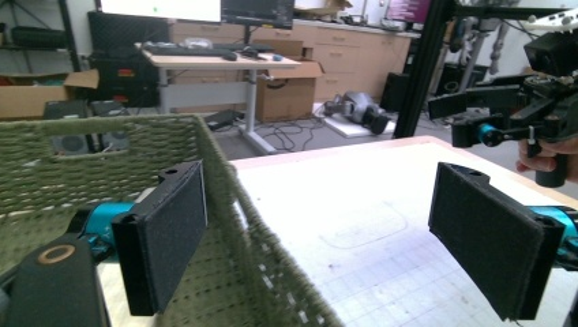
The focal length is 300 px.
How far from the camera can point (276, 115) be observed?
266.5 cm

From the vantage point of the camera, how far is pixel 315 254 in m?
0.357

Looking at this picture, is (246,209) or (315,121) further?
(315,121)

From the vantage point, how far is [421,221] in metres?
0.440

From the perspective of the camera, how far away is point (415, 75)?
1499 millimetres

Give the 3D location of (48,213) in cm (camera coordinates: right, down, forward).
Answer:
(-29.5, 6.1, 35.9)

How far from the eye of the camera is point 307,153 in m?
0.629

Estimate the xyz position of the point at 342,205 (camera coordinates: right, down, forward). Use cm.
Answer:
(8.3, 6.4, 45.8)

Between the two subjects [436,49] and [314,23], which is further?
[314,23]

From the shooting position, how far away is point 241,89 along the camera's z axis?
6.802ft

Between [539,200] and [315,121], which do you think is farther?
[315,121]

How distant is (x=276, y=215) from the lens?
41.6 cm

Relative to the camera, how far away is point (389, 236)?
1.314 ft

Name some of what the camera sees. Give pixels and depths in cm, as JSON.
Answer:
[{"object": "basket wall", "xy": [225, 179], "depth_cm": 28.8}]

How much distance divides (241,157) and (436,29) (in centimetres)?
133.2

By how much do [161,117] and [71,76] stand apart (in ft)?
8.075

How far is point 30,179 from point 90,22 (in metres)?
2.782

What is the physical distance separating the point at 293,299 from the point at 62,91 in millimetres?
2524
